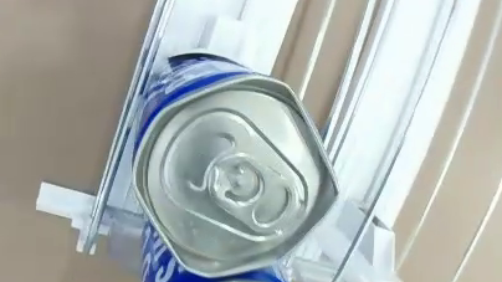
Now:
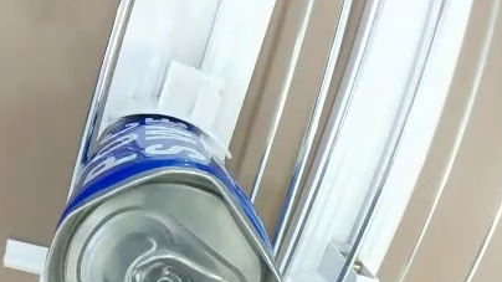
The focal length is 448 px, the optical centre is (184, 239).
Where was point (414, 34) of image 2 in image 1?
[431, 12]
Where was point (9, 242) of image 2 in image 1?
[42, 185]
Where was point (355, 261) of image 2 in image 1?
[374, 216]
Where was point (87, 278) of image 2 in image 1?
[170, 175]
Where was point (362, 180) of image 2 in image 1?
[379, 143]
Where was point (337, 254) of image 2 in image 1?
[355, 210]
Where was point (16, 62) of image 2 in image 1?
[63, 12]
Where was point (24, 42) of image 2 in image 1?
out of view
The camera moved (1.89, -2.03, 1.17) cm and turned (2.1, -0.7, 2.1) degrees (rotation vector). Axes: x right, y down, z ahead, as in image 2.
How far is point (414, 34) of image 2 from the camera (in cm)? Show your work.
Same point in image 1: (431, 12)
Lens distortion: too large to triangulate
Depth ≈ 20.9 cm
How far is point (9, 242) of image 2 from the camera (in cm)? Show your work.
Same point in image 1: (42, 185)
Lens distortion: too large to triangulate
Depth ≈ 23.7 cm
